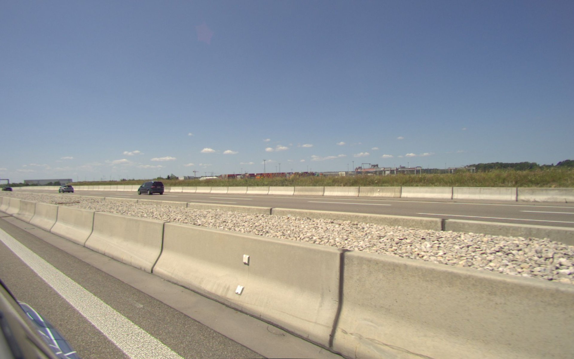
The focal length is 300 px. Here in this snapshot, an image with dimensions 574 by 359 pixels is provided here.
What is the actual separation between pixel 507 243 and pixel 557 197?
19.3 m

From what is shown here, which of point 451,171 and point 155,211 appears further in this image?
point 451,171

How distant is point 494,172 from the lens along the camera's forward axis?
22.3m

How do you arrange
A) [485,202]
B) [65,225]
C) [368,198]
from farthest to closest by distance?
[368,198] → [485,202] → [65,225]

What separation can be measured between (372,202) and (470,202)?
5.96 m

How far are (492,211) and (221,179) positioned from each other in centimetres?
3608

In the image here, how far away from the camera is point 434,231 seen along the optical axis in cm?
401

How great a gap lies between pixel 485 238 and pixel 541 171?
73.8 ft

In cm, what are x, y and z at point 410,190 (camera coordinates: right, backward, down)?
(962, -2239, 89)

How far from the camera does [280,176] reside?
123ft

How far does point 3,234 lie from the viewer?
359 inches

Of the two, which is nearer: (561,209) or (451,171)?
(561,209)

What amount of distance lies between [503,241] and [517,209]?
13.7 metres

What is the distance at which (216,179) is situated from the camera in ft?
147

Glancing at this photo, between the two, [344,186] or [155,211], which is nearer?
[155,211]

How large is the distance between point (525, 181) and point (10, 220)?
96.8ft

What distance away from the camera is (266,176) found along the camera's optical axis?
37.6 meters

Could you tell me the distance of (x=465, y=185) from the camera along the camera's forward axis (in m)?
22.5

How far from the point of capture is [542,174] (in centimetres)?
2010

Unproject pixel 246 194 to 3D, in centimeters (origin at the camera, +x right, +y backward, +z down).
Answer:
(-409, -3411, 175)

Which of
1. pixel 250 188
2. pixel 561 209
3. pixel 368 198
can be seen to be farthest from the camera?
pixel 250 188

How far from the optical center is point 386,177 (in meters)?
27.8

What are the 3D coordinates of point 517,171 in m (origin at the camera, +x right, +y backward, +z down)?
(16.70, -21.23, -0.47)
